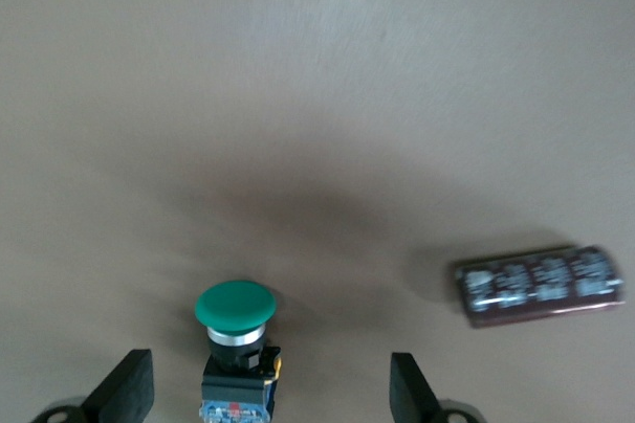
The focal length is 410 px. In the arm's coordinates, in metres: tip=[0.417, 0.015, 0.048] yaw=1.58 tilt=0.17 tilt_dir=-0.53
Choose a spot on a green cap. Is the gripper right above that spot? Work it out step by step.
Green cap: at (235, 307)
Where the gripper would land: (289, 300)
Gap right in the picture ≈ -0.024 m
Gap up in the picture ≈ 0.007 m
Picture right, in the arm's axes = (cos(yaw), sin(yaw)) = (cos(1.58), sin(1.58)) = (-0.009, 1.000)
Picture up, in the arm's axes = (-sin(yaw), cos(yaw)) = (-1.000, -0.009)
Move = gap right × picture right + gap up × picture up = -0.024 × (-0.009, 1.000) + 0.007 × (-1.000, -0.009) = (-0.007, -0.024) m
Target = tip + move = (0.417, 0.015) + (-0.007, -0.024) = (0.410, -0.009) m
Length of the move = √((-0.007)² + (-0.024)²) = 0.025 m
Lined up (within 0.02 m)? 0.025 ≥ 0.02, so no
